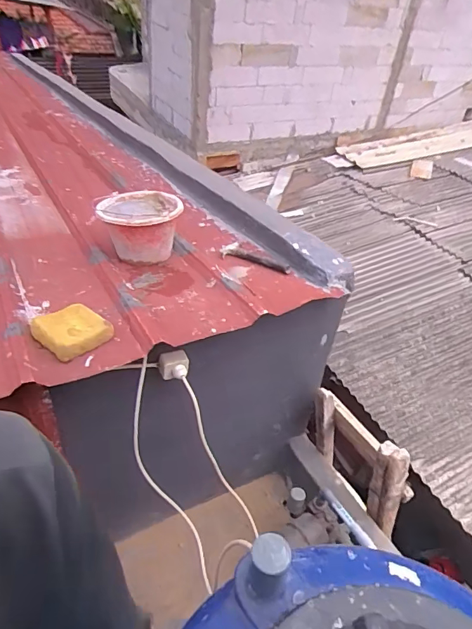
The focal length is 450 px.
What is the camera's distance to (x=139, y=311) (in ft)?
3.47

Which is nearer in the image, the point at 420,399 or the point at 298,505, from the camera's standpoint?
the point at 298,505

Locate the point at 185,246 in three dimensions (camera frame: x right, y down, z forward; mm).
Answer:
(-157, -211, 1392)

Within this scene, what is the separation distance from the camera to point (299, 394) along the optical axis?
4.639 ft

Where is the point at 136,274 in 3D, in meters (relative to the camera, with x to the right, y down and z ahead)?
(-0.282, -0.112, 1.260)

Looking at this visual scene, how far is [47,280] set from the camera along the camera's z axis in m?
1.21

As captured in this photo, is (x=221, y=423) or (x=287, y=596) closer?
(x=287, y=596)

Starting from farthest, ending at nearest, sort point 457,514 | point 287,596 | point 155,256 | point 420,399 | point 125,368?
point 420,399 → point 457,514 → point 155,256 → point 125,368 → point 287,596

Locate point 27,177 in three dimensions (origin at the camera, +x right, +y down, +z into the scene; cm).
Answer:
(-86.0, -56.7, 184.4)

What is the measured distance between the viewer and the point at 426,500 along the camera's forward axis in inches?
92.02

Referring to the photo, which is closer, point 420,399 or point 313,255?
point 313,255

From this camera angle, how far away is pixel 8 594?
0.768 ft

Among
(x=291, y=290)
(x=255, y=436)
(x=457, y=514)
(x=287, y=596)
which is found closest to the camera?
(x=287, y=596)

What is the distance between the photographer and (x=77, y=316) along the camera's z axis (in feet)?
3.27

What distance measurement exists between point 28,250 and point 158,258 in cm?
38.8

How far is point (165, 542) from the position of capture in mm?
1451

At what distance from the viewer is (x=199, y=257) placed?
1.33 m

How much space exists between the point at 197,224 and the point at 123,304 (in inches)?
20.45

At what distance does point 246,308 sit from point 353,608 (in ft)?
2.14

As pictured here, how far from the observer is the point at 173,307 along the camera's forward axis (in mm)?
1106

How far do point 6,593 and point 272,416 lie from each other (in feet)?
4.16

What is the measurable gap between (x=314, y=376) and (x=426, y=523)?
143.6 centimetres

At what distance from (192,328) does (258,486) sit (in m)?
0.94
